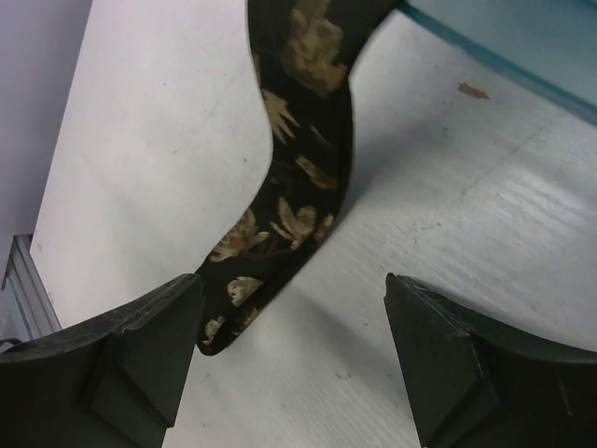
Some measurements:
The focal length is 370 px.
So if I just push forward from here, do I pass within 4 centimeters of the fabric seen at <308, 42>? No
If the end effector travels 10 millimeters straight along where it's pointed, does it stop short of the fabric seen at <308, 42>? Yes
